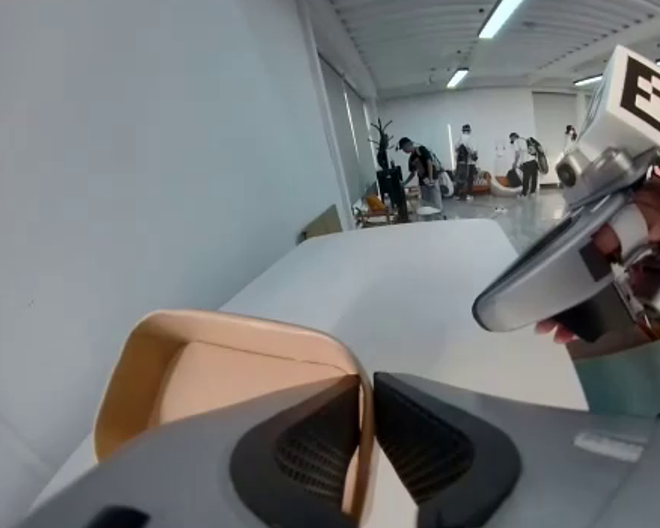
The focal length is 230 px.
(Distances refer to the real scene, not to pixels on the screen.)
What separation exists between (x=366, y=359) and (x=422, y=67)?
4726 mm

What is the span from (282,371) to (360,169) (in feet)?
11.175

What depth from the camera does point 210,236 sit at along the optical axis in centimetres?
58.2

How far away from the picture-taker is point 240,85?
699 mm

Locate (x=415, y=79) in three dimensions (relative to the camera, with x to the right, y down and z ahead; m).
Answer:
(1.561, -3.627, 3.528)

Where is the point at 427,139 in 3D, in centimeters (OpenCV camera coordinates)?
(197.0, -261.9, 413.3)

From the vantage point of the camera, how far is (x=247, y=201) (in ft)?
2.427

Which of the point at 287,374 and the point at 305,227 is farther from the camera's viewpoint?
the point at 305,227

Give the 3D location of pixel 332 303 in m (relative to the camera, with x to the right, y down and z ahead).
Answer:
(0.003, 0.066, 0.371)

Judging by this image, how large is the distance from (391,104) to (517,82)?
275.6cm

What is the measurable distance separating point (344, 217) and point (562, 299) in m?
1.675

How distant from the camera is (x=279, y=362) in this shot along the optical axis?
138 millimetres

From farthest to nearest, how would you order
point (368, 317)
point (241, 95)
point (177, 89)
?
1. point (241, 95)
2. point (177, 89)
3. point (368, 317)

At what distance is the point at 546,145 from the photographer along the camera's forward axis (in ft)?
10.999

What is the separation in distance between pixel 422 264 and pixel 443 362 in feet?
0.739

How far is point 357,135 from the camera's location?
3.171 metres

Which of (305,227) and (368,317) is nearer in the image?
(368,317)

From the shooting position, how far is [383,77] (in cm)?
347.4

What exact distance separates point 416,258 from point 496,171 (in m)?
5.292

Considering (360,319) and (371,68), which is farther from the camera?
(371,68)

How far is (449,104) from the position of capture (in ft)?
12.206

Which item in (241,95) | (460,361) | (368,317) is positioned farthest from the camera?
(241,95)

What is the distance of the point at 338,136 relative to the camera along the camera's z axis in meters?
2.333
